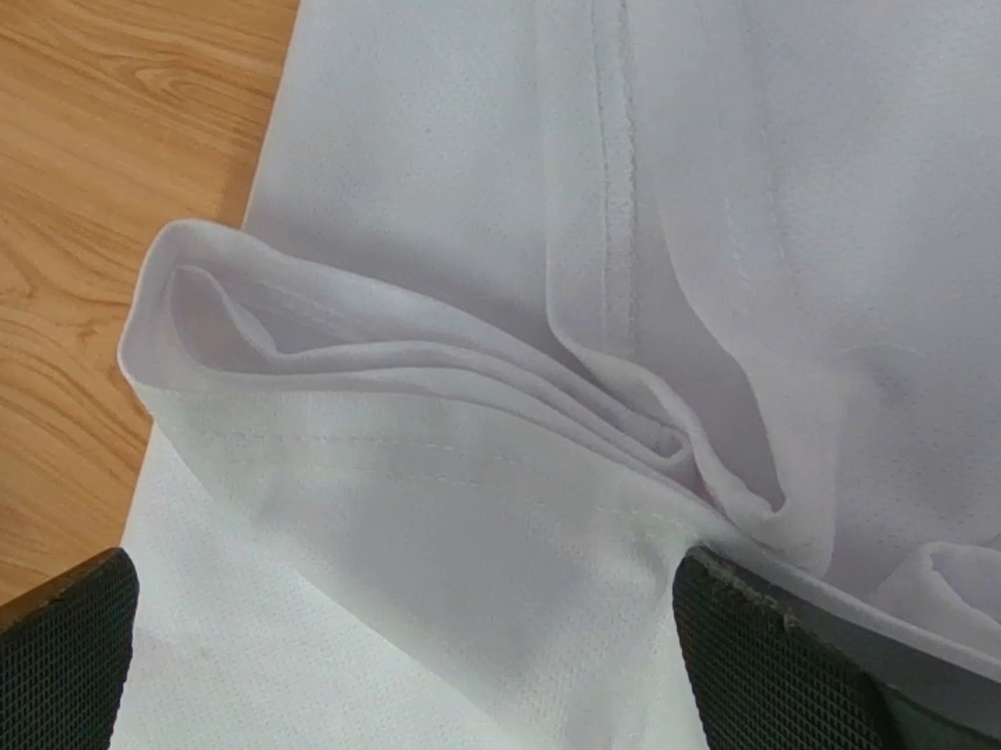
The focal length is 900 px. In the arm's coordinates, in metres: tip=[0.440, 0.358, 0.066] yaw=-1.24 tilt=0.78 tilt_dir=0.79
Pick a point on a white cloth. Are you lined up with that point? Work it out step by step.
White cloth: pixel (782, 259)
Spot straight below the gripper: (466, 517)
Offset right in the image ≈ 0.053 m
Offset up in the image ≈ 0.049 m
Image right, in the arm's axes = (cos(yaw), sin(yaw)) = (cos(-1.24), sin(-1.24)) = (0.325, -0.946)
Image up, in the arm's axes = (-sin(yaw), cos(yaw)) = (0.946, 0.325)
Move = offset right × image right + offset up × image up = 0.053 × (0.325, -0.946) + 0.049 × (0.946, 0.325) = (0.064, -0.034) m
New position = tip + move = (0.440, 0.358) + (0.064, -0.034) = (0.504, 0.324) m
Distance to move = √(0.064² + (-0.034)²) = 0.072 m
Lined up (within 0.02 m)? 0.072 ≥ 0.02, so no
